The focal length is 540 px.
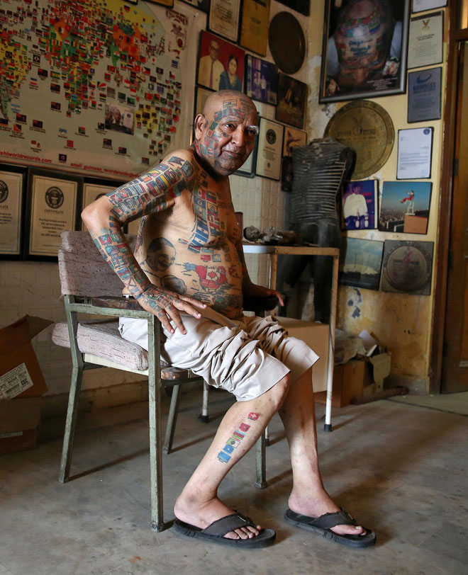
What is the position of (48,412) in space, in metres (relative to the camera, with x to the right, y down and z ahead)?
(-0.93, 0.63, 2.70)

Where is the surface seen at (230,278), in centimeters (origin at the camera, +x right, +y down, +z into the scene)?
(-1, -3, 185)

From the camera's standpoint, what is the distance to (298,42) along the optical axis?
13.8 ft

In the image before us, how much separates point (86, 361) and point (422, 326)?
2613mm

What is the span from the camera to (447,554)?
1.61 meters

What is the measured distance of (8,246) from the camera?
2.53m

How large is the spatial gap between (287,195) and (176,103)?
1.28 metres

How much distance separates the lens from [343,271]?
13.6 feet

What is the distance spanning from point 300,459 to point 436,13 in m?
3.35

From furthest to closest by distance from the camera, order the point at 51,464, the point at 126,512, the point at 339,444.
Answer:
the point at 339,444 > the point at 51,464 > the point at 126,512

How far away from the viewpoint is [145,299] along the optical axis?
158 cm

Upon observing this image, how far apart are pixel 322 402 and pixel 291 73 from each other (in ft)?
8.26

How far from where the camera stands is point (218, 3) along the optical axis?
349cm

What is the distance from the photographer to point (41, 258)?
2662 millimetres

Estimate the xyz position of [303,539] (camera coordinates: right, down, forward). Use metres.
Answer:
(0.21, 0.78, 1.67)

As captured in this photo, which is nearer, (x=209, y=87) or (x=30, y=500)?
(x=30, y=500)

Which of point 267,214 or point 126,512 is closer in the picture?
point 126,512

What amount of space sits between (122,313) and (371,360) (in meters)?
2.24

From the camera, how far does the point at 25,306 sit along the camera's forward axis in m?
2.64

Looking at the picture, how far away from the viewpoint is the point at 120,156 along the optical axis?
9.64 ft

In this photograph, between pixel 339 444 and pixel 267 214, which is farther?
pixel 267 214

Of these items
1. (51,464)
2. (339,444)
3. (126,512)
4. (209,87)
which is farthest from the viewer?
(209,87)

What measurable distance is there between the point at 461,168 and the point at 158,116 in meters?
2.12
